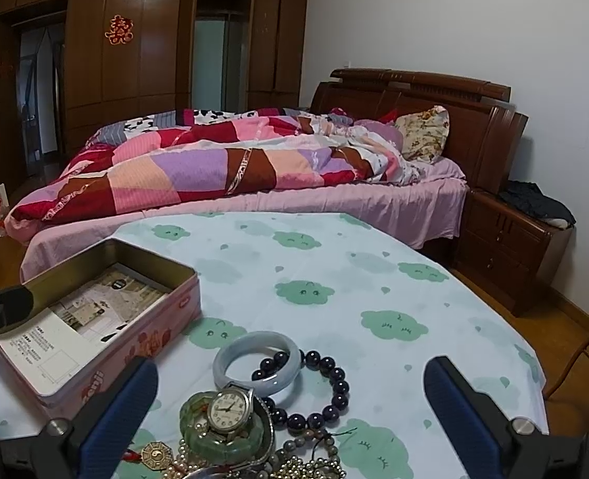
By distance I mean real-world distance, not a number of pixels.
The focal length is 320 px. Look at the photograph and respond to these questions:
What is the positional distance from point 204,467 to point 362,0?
3226 millimetres

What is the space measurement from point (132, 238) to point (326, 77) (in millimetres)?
3146

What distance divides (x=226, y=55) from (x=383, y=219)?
3374 millimetres

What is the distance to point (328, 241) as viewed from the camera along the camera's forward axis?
46.0 centimetres

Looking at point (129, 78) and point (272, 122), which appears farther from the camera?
point (129, 78)

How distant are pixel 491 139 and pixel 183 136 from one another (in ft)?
4.899

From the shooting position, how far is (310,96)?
334.9 cm

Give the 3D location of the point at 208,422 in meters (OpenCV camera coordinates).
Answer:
(-0.058, 0.122, 0.184)

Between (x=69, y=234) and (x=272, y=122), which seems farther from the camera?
(x=272, y=122)

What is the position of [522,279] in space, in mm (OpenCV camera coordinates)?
(1058, 160, 1198)

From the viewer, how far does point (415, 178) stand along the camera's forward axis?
1405mm

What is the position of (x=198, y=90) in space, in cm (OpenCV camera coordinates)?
(-118.5, -190.5, 360.5)

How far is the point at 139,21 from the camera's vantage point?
2.360 m

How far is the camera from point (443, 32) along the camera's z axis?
168.5 cm

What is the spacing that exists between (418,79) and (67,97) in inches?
121.82

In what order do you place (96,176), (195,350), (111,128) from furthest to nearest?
(111,128) → (96,176) → (195,350)

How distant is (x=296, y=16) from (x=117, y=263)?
3.741 metres

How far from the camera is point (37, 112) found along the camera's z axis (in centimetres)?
313.5

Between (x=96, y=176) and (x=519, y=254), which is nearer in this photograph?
(x=96, y=176)

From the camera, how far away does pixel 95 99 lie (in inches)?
98.83

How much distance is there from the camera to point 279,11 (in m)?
2.905

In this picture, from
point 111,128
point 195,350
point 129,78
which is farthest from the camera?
point 129,78

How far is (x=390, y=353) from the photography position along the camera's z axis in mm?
274
